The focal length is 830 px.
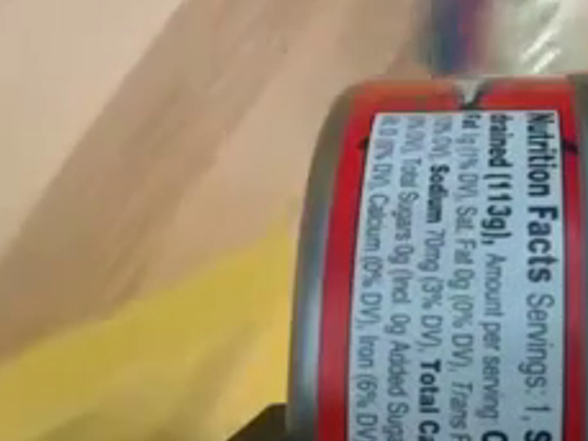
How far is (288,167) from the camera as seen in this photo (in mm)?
345

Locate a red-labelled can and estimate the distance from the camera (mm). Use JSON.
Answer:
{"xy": [458, 365], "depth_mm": 84}

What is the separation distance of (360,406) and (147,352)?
0.23 m

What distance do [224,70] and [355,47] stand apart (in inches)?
2.71

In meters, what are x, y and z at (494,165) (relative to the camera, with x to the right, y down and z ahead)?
(0.022, -0.006, 0.092)

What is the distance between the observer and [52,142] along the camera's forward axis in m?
0.28

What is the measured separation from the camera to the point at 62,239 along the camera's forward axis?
0.29 meters

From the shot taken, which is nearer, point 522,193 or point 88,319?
point 522,193

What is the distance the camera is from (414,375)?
0.277 ft

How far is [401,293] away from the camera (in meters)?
0.09

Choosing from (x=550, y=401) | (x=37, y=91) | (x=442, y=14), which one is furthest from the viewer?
(x=442, y=14)

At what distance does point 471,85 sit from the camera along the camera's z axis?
10.4 centimetres

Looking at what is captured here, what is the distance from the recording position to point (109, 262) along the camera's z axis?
297mm

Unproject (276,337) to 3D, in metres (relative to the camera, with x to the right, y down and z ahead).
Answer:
(-0.007, 0.049, 0.348)

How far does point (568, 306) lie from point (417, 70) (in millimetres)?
314

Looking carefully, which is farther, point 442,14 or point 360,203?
point 442,14

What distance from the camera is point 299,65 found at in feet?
1.12

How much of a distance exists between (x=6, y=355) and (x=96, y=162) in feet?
0.23
